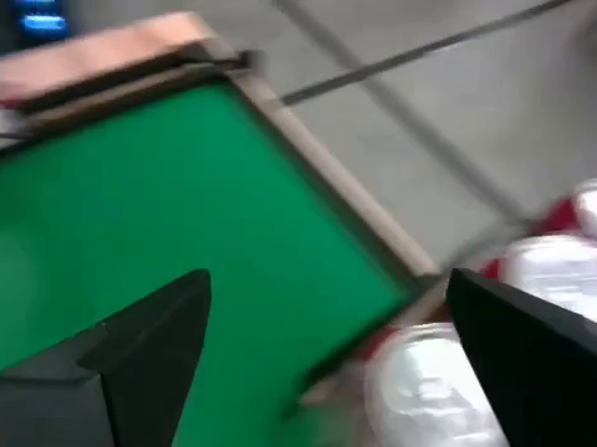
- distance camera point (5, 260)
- Roughly 17.0 inches from the viewpoint.
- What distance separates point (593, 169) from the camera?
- Point (593, 169) sits about 73.2 inches away.
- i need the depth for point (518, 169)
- About 71.0 inches from the camera.
